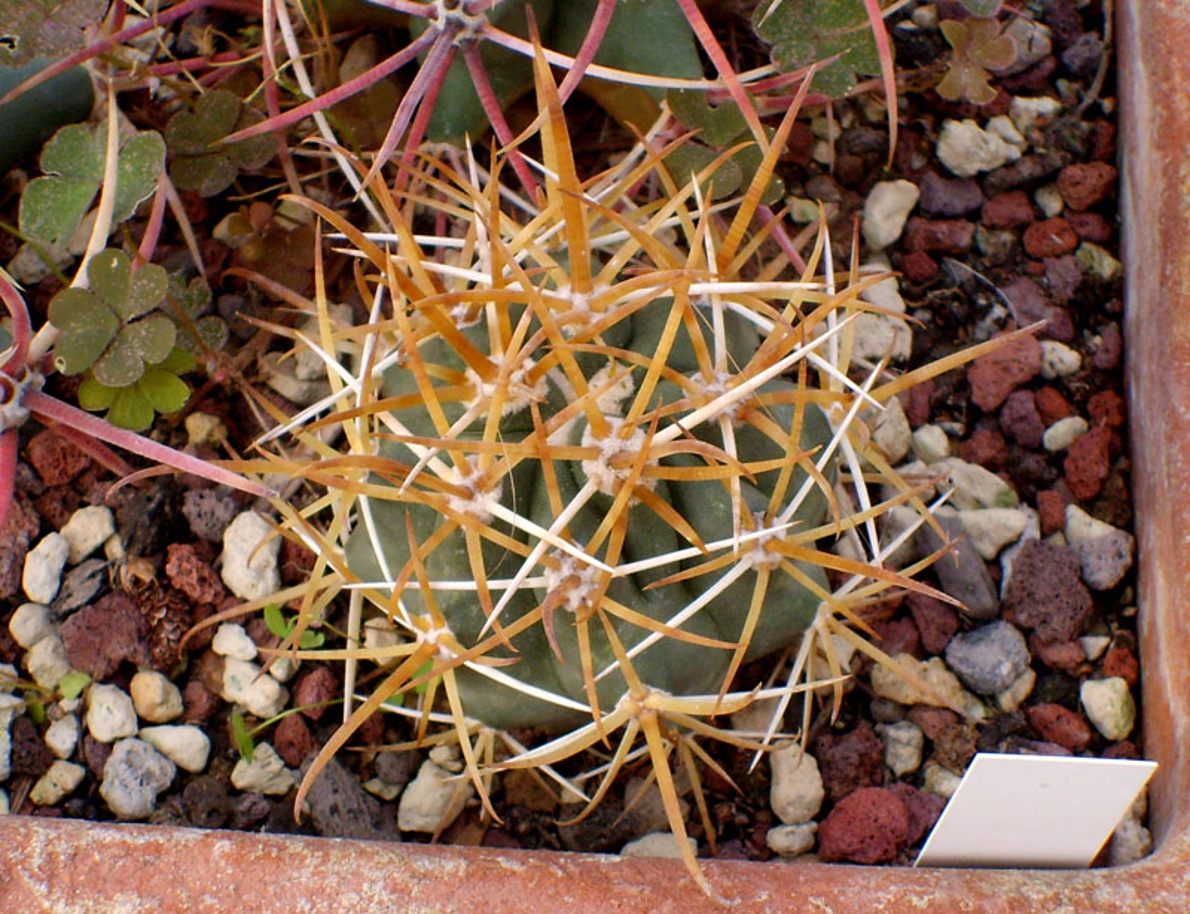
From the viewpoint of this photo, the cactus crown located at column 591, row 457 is 221 mm away.
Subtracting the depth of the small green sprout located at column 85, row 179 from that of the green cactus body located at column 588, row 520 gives -36 mm.
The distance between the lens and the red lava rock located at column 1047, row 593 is 289 mm.
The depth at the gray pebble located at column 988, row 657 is 286 mm.
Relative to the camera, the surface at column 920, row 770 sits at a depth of 283 mm.
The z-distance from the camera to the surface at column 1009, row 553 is 294 mm.
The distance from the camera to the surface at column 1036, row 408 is 304 mm.
